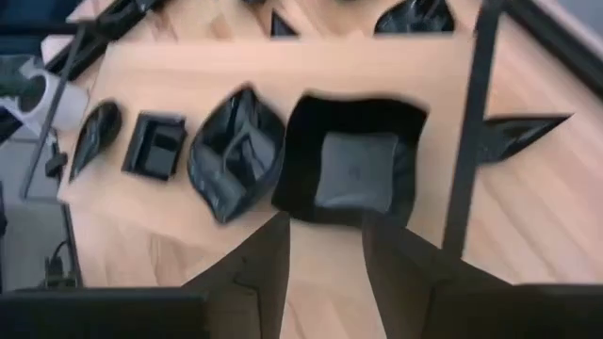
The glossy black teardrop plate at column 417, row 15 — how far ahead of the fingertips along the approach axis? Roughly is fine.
31cm
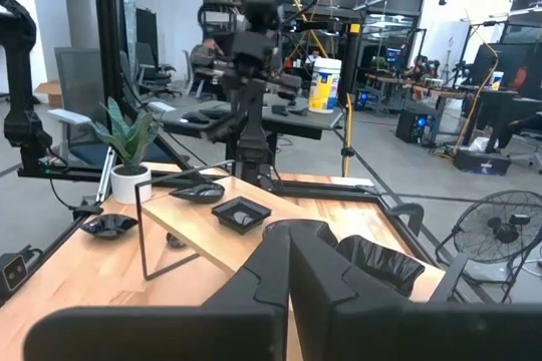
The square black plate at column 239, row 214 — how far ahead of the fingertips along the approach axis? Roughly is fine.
32cm
